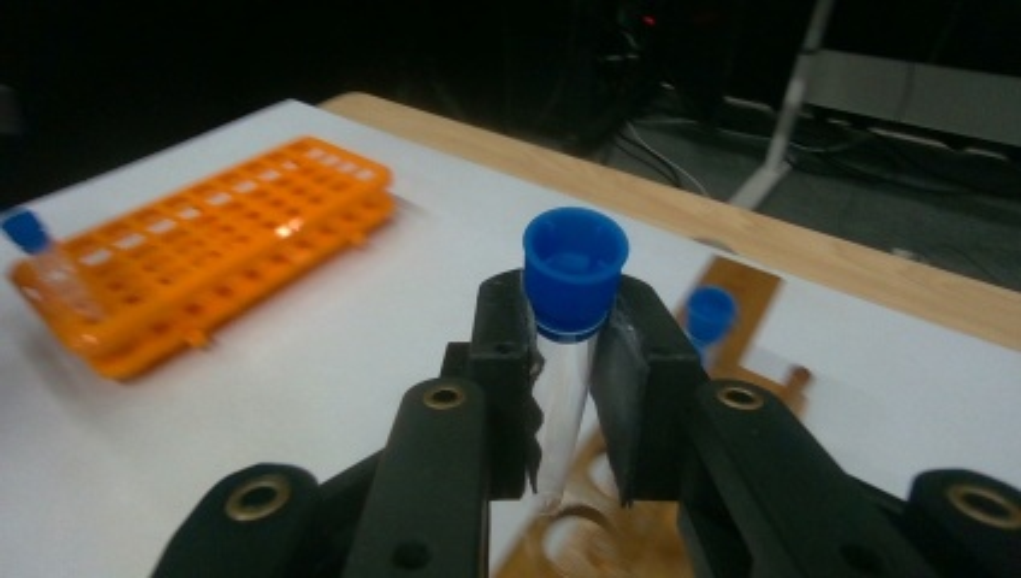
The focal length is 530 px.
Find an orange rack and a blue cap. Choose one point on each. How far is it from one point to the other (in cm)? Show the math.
Orange rack: at (186, 258), depth ≈ 34.6 cm
Blue cap: at (576, 242), depth ≈ 7.6 cm
Gap across the image ≈ 22.4 cm
Depth gap = 34.6 - 7.6 = 27.0 cm
Total distance = √(gap across the image² + depth gap²) = √(22.4² + 27.0²) = 35.1 cm
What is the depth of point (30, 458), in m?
0.293
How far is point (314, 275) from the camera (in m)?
0.404
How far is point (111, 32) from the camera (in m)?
0.946
